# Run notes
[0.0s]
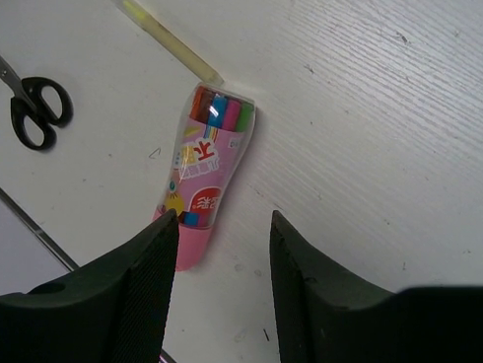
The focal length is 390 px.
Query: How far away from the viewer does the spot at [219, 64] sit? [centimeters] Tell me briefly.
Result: Estimated at 28.6 cm.
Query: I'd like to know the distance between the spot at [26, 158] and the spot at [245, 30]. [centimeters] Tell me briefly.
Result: Looks like 23.6 cm.
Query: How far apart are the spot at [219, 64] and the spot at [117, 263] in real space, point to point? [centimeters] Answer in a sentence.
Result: It's about 22.1 cm.
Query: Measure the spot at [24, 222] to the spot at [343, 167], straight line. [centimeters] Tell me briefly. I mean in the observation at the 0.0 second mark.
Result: Around 29.6 cm.
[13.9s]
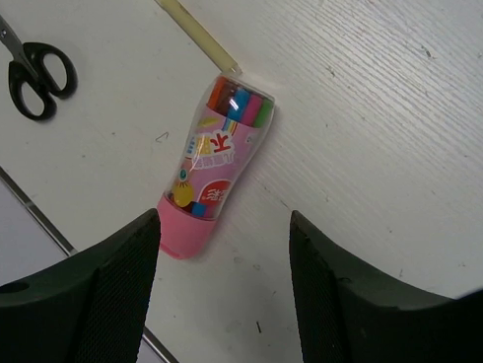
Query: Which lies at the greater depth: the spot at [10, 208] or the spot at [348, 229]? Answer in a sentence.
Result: The spot at [10, 208] is more distant.
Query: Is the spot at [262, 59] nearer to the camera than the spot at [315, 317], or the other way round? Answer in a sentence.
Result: The nearer one is the spot at [315, 317].
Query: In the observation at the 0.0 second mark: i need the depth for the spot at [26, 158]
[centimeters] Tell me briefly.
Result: Roughly 35.7 cm from the viewpoint.
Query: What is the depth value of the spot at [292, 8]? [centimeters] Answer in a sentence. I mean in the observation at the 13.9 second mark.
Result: It's about 26.8 cm away.
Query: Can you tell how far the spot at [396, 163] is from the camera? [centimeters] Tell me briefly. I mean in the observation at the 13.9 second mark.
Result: 25.7 cm, roughly.
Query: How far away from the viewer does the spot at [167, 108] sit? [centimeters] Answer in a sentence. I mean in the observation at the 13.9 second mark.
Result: It's roughly 30.0 cm from the lens.
